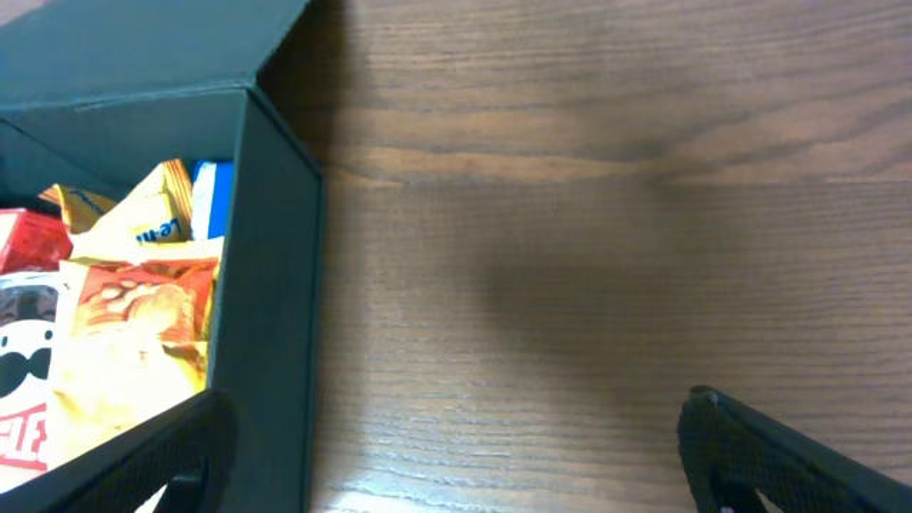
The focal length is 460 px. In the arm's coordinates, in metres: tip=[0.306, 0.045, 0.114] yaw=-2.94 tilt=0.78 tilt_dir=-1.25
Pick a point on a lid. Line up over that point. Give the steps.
Lid: pixel (90, 50)
Where the gripper would land: (483, 422)
Offset right in the image ≈ -0.196 m
Offset up in the image ≈ 0.178 m
Image right, in the arm's axes = (cos(yaw), sin(yaw)) = (cos(-2.94), sin(-2.94)) = (-0.980, -0.200)
Image up, in the arm's axes = (-sin(yaw), cos(yaw)) = (0.200, -0.980)
Move = offset right × image right + offset up × image up = -0.196 × (-0.980, -0.200) + 0.178 × (0.200, -0.980) = (0.228, -0.135) m
Goal = tip + move = (0.306, 0.045) + (0.228, -0.135) = (0.534, -0.090) m
Distance to move = √(0.228² + (-0.135)²) = 0.265 m
Lined up to begin with (within 0.02 m)? 0.265 ≥ 0.02, so no
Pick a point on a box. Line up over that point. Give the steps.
Box: pixel (131, 93)
Where the gripper would land: (483, 422)
Offset right in the image ≈ -0.140 m
Offset up in the image ≈ 0.128 m
Image right, in the arm's axes = (cos(yaw), sin(yaw)) = (cos(-2.94), sin(-2.94)) = (-0.980, -0.200)
Image up, in the arm's axes = (-sin(yaw), cos(yaw)) = (0.200, -0.980)
Move = offset right × image right + offset up × image up = -0.140 × (-0.980, -0.200) + 0.128 × (0.200, -0.980) = (0.163, -0.097) m
Goal = tip + move = (0.306, 0.045) + (0.163, -0.097) = (0.469, -0.052) m
Distance to move = √(0.163² + (-0.097)²) = 0.190 m
Lined up to begin with (within 0.02 m)? 0.190 ≥ 0.02, so no
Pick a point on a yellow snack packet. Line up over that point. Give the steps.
Yellow snack packet: pixel (131, 351)
Where the gripper would land: (483, 422)
Offset right in the image ≈ -0.123 m
Offset up in the image ≈ 0.023 m
Image right, in the arm's axes = (cos(yaw), sin(yaw)) = (cos(-2.94), sin(-2.94)) = (-0.980, -0.200)
Image up, in the arm's axes = (-sin(yaw), cos(yaw)) = (0.200, -0.980)
Move = offset right × image right + offset up × image up = -0.123 × (-0.980, -0.200) + 0.023 × (0.200, -0.980) = (0.125, 0.002) m
Goal = tip + move = (0.306, 0.045) + (0.125, 0.002) = (0.431, 0.047) m
Distance to move = √(0.125² + 0.002²) = 0.125 m
Lined up to begin with (within 0.02 m)? 0.125 ≥ 0.02, so no
